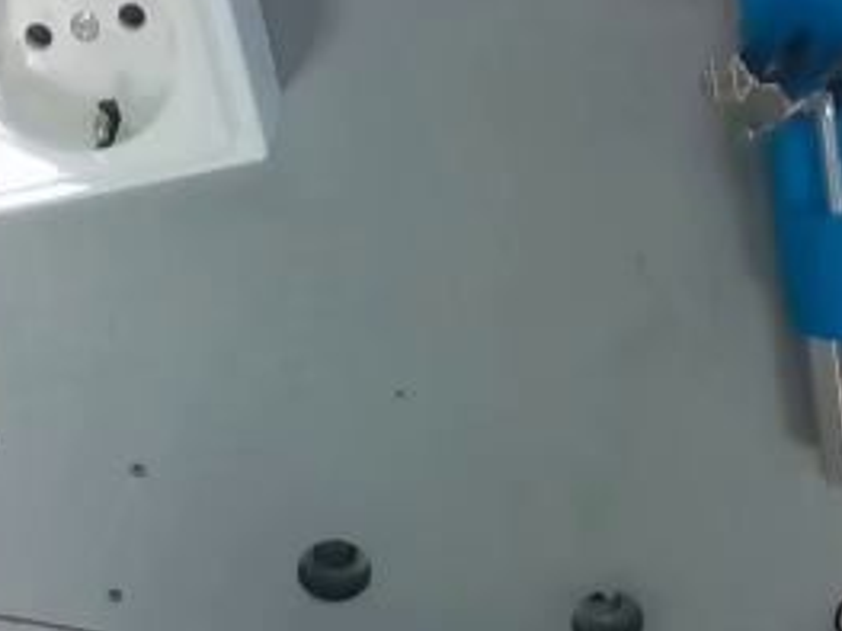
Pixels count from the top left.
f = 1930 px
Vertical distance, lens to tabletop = 0.413 metres
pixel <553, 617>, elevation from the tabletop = 0.000 metres
